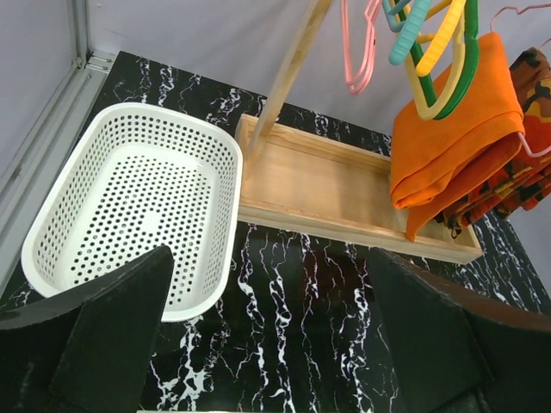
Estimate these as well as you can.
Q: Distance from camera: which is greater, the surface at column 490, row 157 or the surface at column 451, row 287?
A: surface at column 490, row 157
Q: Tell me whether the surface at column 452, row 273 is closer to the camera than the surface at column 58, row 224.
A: nope
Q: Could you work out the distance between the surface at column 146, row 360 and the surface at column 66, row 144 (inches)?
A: 23.5
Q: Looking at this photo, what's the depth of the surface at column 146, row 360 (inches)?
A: 4.6
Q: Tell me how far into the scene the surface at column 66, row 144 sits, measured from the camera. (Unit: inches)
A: 23.2
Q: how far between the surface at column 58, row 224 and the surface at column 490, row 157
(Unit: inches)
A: 24.0
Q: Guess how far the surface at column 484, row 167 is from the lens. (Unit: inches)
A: 19.5
